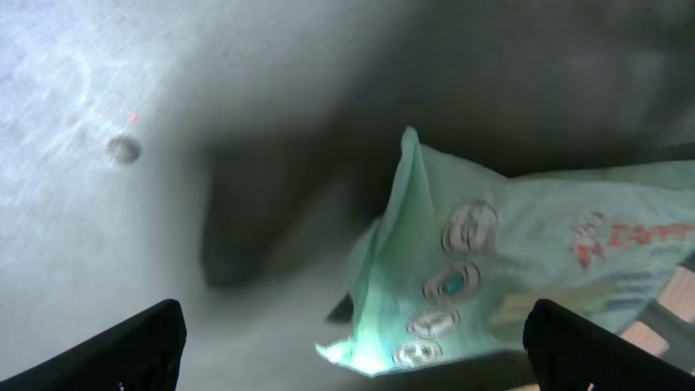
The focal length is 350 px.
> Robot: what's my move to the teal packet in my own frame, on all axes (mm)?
right: 33 mm / up: 26 mm / back: 1 mm
